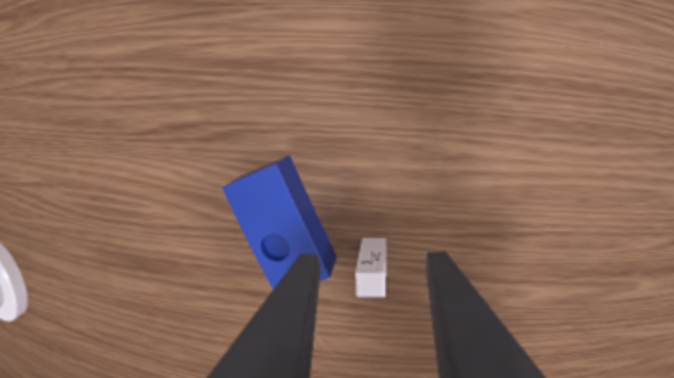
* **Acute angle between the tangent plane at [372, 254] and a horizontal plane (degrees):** 90
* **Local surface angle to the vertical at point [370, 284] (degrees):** 89
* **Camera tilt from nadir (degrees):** 16
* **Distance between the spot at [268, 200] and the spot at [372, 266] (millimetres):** 67
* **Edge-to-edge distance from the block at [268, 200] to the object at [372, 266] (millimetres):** 17
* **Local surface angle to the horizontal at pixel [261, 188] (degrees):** 0
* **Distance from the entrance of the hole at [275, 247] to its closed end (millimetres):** 7
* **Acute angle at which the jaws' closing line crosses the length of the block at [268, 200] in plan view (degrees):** 68
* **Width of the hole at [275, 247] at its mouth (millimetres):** 17
